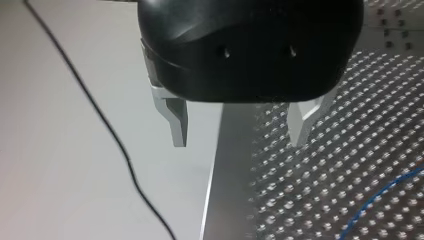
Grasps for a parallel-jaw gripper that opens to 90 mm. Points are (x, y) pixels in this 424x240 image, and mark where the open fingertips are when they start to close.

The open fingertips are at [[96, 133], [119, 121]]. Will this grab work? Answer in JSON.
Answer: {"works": true}

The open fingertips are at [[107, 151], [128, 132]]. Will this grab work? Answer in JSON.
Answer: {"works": true}

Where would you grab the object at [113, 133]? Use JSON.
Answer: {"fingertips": [[105, 147], [129, 136]]}

